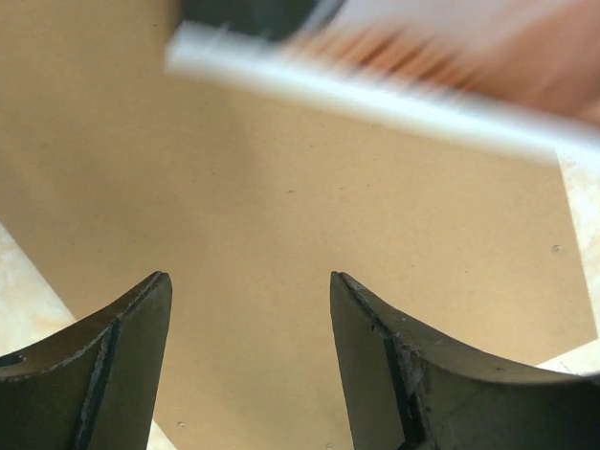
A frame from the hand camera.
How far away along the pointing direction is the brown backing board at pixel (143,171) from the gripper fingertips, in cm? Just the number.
9.0

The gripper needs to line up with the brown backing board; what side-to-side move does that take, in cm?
left: 5.9

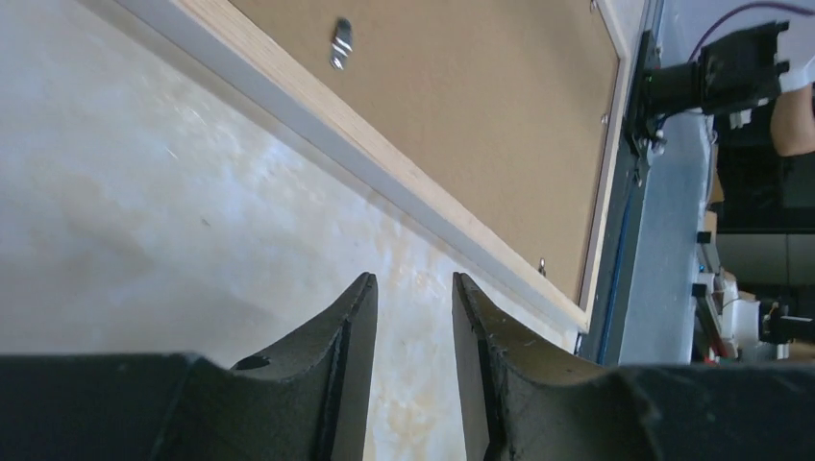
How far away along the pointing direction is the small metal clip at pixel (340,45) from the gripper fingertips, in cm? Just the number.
11.2

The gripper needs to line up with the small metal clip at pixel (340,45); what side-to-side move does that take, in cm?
left: 3.5

